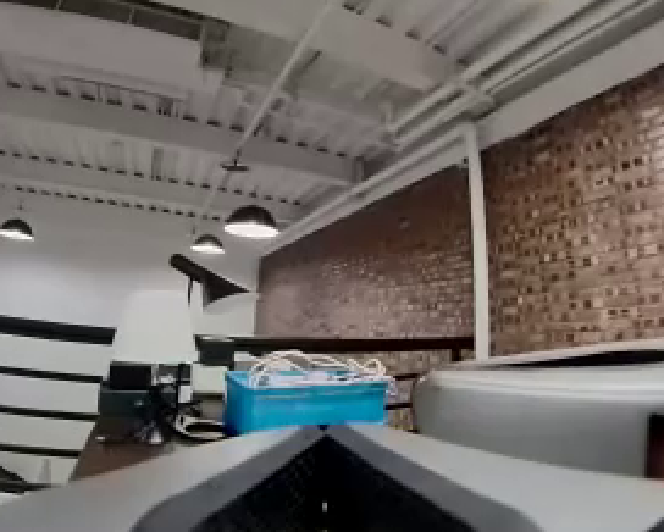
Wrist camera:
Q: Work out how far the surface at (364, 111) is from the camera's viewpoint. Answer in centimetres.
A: 291.3 cm
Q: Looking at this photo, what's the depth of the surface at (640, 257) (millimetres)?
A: 1595 mm
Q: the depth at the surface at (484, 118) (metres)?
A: 2.545 m
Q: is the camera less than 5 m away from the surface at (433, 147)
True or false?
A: true
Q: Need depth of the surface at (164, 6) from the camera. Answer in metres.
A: 1.804 m
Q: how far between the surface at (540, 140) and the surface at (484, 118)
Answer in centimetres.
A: 53.1 cm
